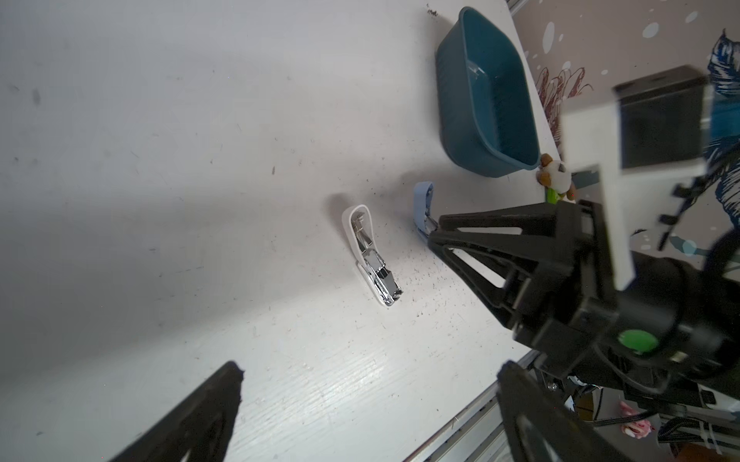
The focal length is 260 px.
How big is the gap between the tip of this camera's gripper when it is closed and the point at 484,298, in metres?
0.127

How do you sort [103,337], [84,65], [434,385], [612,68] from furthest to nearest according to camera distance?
1. [612,68]
2. [434,385]
3. [84,65]
4. [103,337]

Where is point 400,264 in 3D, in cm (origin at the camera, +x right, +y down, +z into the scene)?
(3.8, 4.3, 30.6)

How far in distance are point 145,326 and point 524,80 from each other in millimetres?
588

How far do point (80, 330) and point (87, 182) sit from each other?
94mm

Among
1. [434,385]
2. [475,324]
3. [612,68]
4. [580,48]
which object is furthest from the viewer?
[580,48]

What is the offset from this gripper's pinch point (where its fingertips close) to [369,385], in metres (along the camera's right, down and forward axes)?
(0.002, 0.095, 0.160)

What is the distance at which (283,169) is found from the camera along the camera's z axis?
259mm

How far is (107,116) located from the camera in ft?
0.647

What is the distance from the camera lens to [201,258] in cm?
20.7

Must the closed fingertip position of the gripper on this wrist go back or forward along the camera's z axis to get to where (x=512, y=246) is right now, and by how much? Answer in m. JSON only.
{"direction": "forward", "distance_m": 0.067}

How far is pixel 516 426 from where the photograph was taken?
8.4cm

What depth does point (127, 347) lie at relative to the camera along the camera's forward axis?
17.4 cm

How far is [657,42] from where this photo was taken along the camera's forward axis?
1.653ft

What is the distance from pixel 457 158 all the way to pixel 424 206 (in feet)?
0.476

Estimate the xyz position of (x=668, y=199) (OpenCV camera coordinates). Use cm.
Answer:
(13.9, -1.1, 12.0)

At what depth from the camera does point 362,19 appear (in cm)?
37.1

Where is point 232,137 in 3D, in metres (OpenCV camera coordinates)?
(-0.126, -0.076, 0.241)

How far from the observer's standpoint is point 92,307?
0.558 feet

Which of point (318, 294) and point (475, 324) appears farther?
point (475, 324)

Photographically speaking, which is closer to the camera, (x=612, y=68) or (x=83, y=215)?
(x=83, y=215)

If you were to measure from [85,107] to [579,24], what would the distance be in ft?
2.899

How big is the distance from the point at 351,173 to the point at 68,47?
0.240 meters

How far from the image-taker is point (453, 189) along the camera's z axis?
1.270 ft

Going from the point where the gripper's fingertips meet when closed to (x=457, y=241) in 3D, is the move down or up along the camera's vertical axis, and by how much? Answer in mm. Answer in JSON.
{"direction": "up", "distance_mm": 40}

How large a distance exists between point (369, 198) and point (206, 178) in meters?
0.161

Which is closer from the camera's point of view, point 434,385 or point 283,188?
point 283,188
